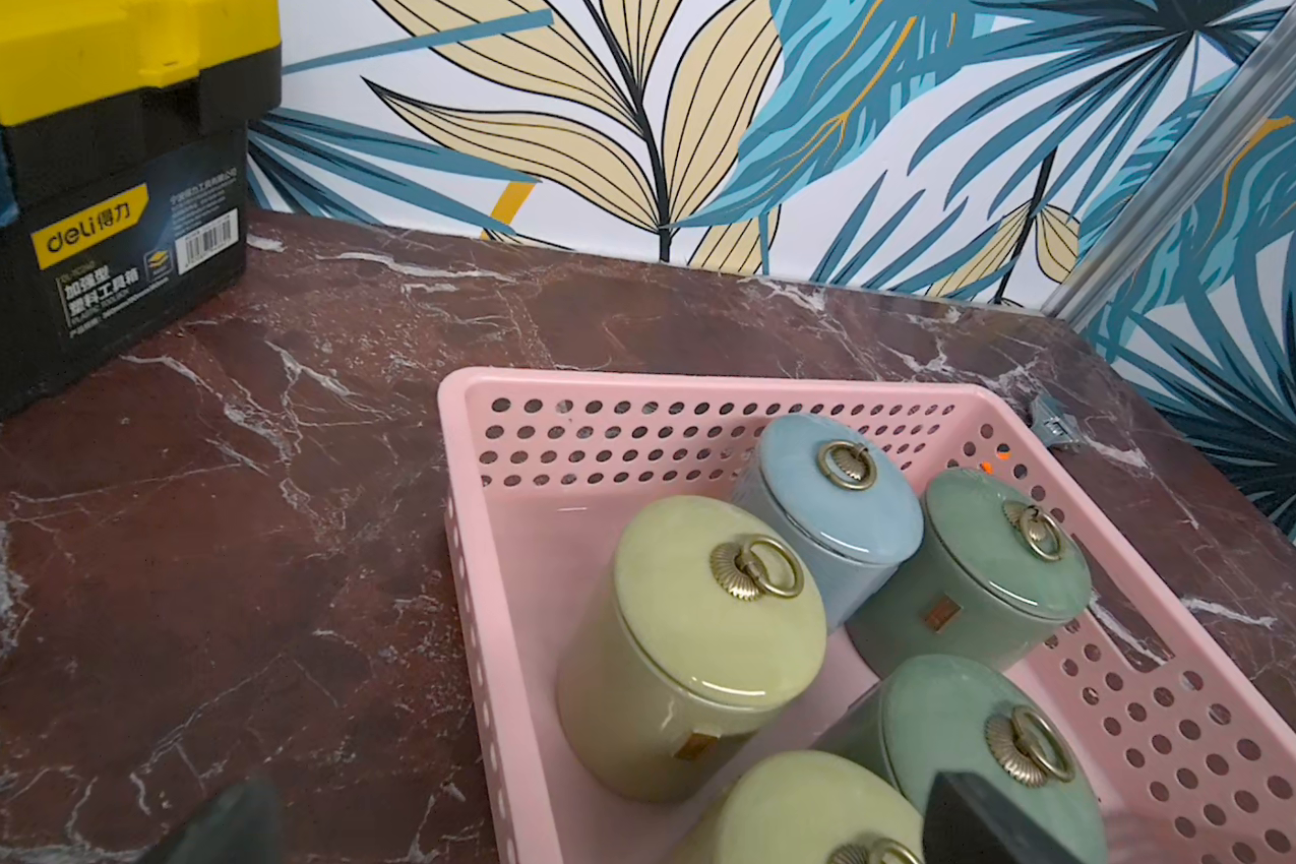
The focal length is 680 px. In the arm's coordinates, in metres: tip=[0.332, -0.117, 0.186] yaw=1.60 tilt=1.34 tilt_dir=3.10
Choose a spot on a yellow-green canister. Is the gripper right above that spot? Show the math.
Yellow-green canister: pixel (693, 654)
Spot straight below the gripper: below the image
Offset right in the image ≈ 0.060 m
Offset up in the image ≈ 0.081 m
Image right, in the arm's axes = (cos(yaw), sin(yaw)) = (cos(1.60), sin(1.60)) = (-0.029, 1.000)
Image up, in the arm's axes = (-sin(yaw), cos(yaw)) = (-1.000, -0.029)
Move = offset right × image right + offset up × image up = 0.060 × (-0.029, 1.000) + 0.081 × (-1.000, -0.029) = (-0.083, 0.058) m
Target = tip + move = (0.332, -0.117) + (-0.083, 0.058) = (0.249, -0.059) m
Distance to move = √((-0.083)² + 0.058²) = 0.101 m
Lined up (within 0.02 m)? 0.101 ≥ 0.02, so no
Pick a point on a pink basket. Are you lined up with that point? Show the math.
Pink basket: pixel (1255, 861)
Spot straight below the gripper: below the image
Offset right in the image ≈ 0.344 m
Offset up in the image ≈ 0.068 m
Image right, in the arm's axes = (cos(yaw), sin(yaw)) = (cos(1.60), sin(1.60)) = (-0.029, 1.000)
Image up, in the arm's axes = (-sin(yaw), cos(yaw)) = (-1.000, -0.029)
Move = offset right × image right + offset up × image up = 0.344 × (-0.029, 1.000) + 0.068 × (-1.000, -0.029) = (-0.078, 0.342) m
Target = tip + move = (0.332, -0.117) + (-0.078, 0.342) = (0.254, 0.225) m
Distance to move = √((-0.078)² + 0.342²) = 0.351 m
Lined up (within 0.02 m)? 0.351 ≥ 0.02, so no
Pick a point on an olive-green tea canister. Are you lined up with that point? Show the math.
Olive-green tea canister: pixel (943, 717)
Spot straight below the gripper: below the image
Offset right in the image ≈ 0.149 m
Offset up in the image ≈ 0.075 m
Image right, in the arm's axes = (cos(yaw), sin(yaw)) = (cos(1.60), sin(1.60)) = (-0.029, 1.000)
Image up, in the arm's axes = (-sin(yaw), cos(yaw)) = (-1.000, -0.029)
Move = offset right × image right + offset up × image up = 0.149 × (-0.029, 1.000) + 0.075 × (-1.000, -0.029) = (-0.079, 0.147) m
Target = tip + move = (0.332, -0.117) + (-0.079, 0.147) = (0.253, 0.030) m
Distance to move = √((-0.079)² + 0.147²) = 0.167 m
Lined up (within 0.02 m)? 0.167 ≥ 0.02, so no
